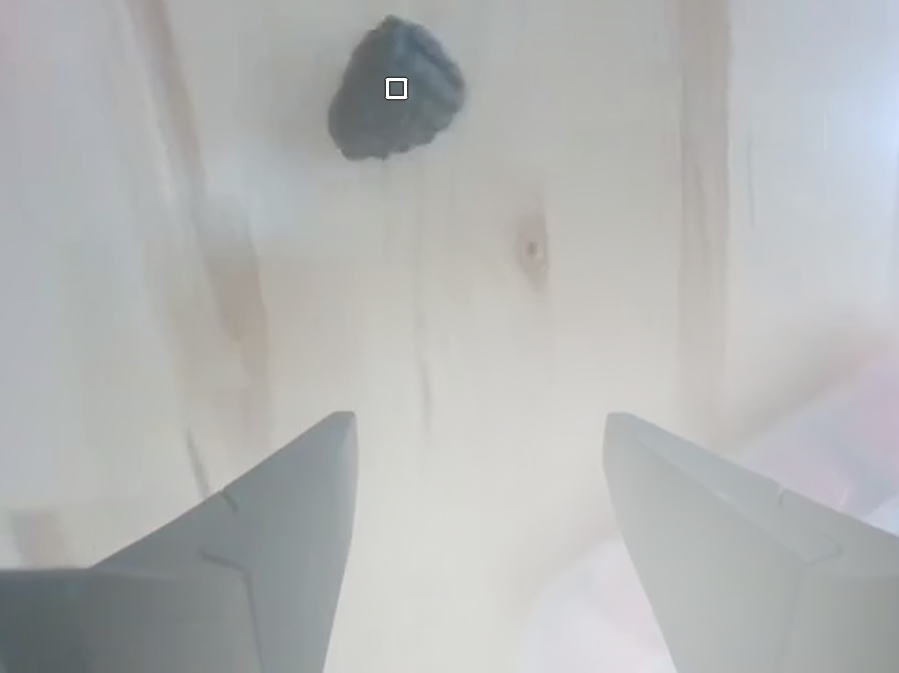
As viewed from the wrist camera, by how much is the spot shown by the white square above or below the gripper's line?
up: 5.9 cm
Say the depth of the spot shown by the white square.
11.1 cm
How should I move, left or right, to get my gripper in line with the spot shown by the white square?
left
